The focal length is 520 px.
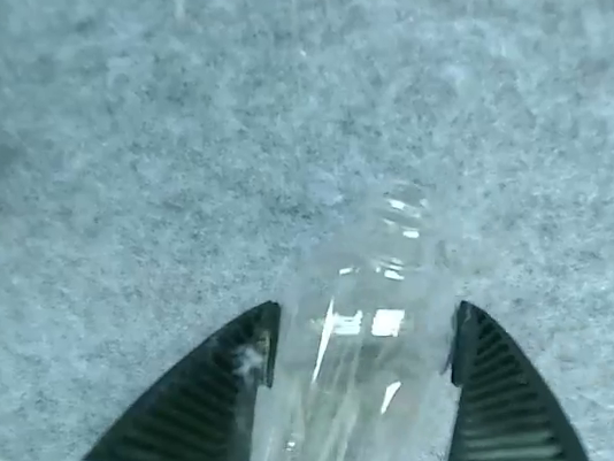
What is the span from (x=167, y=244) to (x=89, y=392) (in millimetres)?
62

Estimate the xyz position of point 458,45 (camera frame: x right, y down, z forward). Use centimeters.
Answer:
(3.3, -4.0, 10.9)

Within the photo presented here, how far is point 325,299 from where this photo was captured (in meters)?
0.14

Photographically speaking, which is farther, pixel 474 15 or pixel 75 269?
pixel 75 269

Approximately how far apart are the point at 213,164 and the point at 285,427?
0.268 ft

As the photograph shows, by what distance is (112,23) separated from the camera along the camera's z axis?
11.6 centimetres

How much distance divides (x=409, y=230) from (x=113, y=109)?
77 mm

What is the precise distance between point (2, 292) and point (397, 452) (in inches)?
4.84

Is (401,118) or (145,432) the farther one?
(401,118)

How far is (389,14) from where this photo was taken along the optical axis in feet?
0.35

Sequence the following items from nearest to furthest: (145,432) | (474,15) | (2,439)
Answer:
1. (145,432)
2. (474,15)
3. (2,439)

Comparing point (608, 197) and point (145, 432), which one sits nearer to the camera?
point (145, 432)

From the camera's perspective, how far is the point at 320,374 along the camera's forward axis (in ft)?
0.48

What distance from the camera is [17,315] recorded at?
0.509 ft

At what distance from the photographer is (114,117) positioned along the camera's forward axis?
125mm

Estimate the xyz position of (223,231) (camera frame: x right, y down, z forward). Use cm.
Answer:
(-2.2, 0.0, 13.6)

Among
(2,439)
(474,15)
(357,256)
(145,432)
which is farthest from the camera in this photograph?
(2,439)

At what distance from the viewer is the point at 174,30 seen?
11.5cm

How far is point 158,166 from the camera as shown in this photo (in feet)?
0.43

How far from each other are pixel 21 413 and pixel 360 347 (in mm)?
114

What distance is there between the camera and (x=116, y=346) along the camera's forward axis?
157 millimetres

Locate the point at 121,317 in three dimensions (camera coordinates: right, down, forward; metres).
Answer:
(-0.052, 0.025, 0.152)
